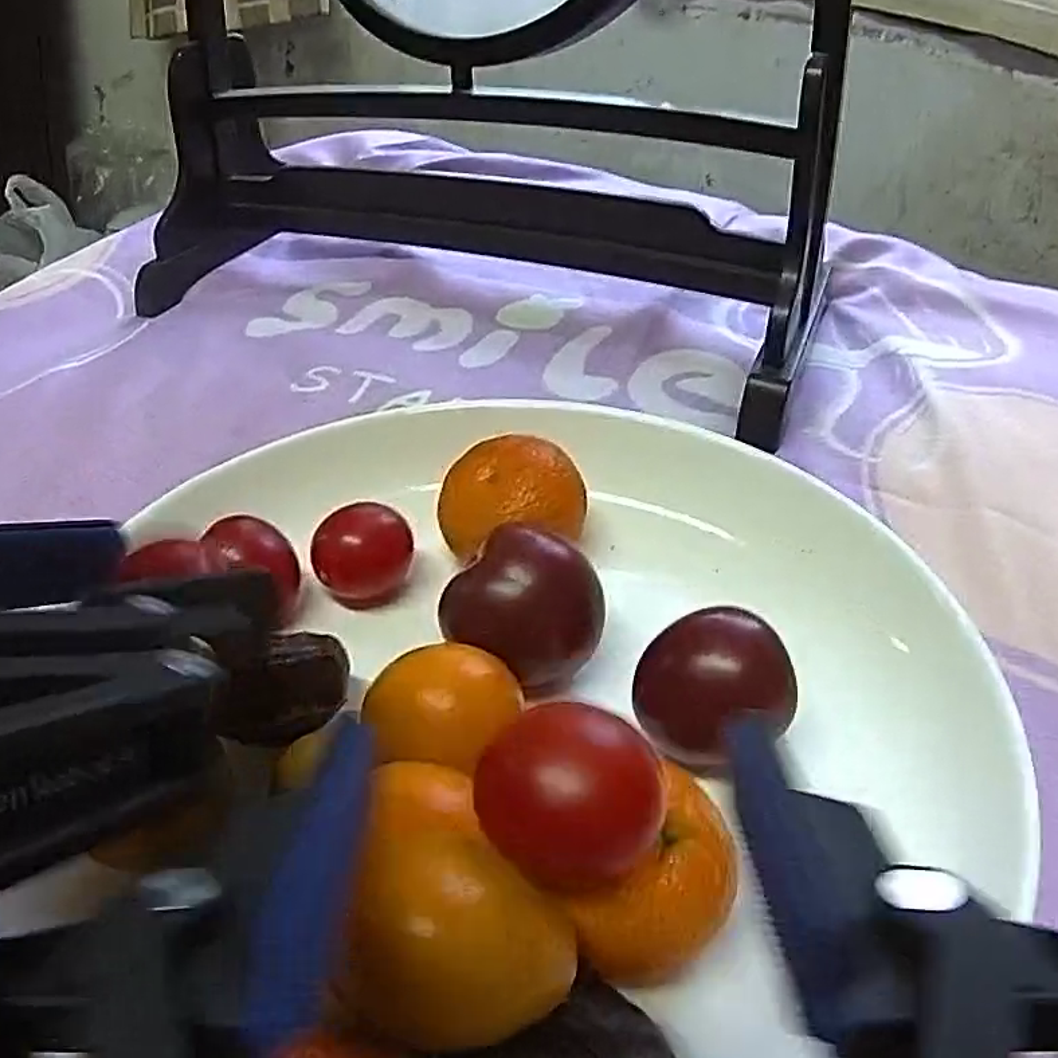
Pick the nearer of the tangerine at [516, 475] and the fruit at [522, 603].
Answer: The fruit sits closer.
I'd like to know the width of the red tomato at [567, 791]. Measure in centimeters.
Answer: Maybe 3.1 centimeters.
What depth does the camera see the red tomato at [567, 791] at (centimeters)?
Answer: About 12.3 centimeters.
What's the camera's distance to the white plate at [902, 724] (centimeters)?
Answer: Its depth is about 19.4 centimeters.
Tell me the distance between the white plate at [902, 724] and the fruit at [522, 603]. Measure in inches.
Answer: Just about 4.0 inches.
